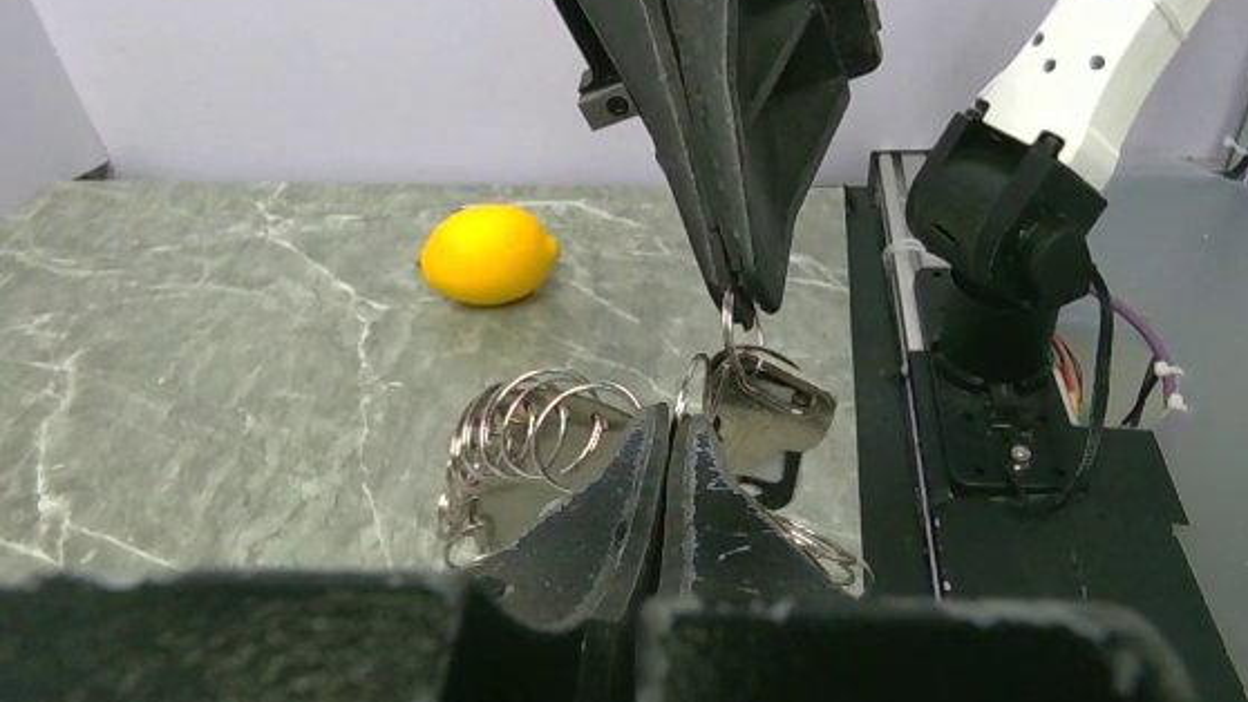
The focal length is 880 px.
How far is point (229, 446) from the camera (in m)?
0.497
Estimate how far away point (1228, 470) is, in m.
0.450
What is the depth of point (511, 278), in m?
0.575
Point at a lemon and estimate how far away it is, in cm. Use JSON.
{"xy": [488, 255], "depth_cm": 56.9}
